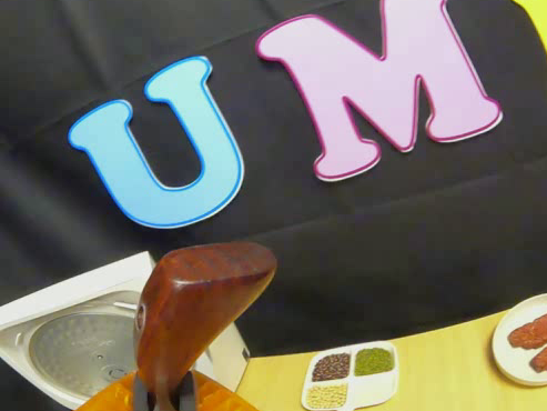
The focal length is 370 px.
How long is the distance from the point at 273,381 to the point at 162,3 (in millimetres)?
829

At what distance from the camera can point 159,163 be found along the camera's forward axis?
650 millimetres

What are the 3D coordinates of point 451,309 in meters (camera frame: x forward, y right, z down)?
(0.672, 0.401, 0.235)

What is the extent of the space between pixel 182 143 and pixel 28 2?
0.510 meters

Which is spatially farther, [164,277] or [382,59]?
[382,59]

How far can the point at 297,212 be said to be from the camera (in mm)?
663

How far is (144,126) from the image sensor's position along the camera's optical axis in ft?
2.052

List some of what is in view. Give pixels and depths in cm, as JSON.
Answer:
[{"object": "spoon handle", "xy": [195, 311], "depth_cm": 8.9}]

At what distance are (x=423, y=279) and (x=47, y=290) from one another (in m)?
0.651

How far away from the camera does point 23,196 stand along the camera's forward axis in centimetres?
63.0

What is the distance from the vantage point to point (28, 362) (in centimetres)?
30.4

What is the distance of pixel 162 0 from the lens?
0.547 meters

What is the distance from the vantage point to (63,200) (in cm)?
65.7

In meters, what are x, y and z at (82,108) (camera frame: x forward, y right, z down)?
(0.602, -0.359, -0.223)

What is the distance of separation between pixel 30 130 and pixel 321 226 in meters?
0.636

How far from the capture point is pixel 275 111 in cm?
60.4

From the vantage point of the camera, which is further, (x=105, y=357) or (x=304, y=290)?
(x=304, y=290)
